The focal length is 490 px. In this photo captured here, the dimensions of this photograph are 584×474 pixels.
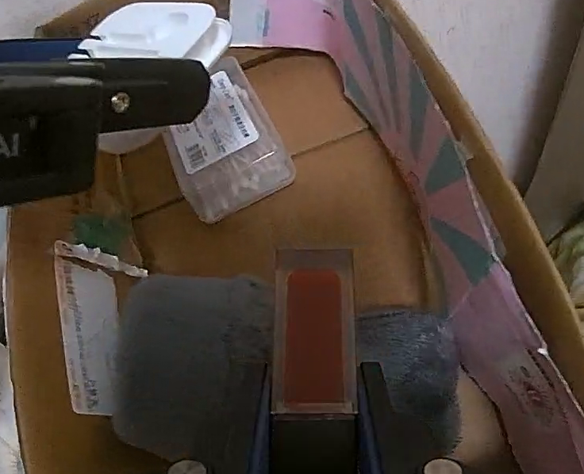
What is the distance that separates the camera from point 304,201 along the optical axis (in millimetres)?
237

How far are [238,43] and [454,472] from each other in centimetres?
24.6

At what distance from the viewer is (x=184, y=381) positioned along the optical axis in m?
0.142

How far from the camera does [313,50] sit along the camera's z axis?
0.272 m

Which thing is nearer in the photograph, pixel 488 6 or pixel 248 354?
pixel 248 354

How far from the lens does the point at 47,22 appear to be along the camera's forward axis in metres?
0.234

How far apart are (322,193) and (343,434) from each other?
15.3 centimetres

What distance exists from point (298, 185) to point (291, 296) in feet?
0.435

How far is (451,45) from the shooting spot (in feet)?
1.080

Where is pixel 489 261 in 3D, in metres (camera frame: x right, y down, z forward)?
(0.053, 0.006, 0.124)

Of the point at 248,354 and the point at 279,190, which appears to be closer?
the point at 248,354

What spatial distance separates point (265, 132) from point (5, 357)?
0.200 m

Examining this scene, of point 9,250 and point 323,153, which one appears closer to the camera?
point 9,250

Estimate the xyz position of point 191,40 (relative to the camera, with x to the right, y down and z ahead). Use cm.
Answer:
(-3.1, -6.0, 14.0)

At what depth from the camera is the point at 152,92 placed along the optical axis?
0.121m

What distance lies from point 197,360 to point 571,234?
1.448ft

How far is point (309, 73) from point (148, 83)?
164 millimetres

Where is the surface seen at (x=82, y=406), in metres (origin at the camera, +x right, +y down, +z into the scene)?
(-0.070, 0.055, 0.145)

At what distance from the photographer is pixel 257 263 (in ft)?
0.755

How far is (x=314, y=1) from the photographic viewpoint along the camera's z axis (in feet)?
0.779

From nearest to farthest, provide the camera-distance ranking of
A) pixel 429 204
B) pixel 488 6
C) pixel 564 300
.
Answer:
pixel 564 300 < pixel 429 204 < pixel 488 6

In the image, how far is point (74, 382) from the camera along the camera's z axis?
0.147 meters

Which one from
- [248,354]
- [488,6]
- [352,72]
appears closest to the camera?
[248,354]
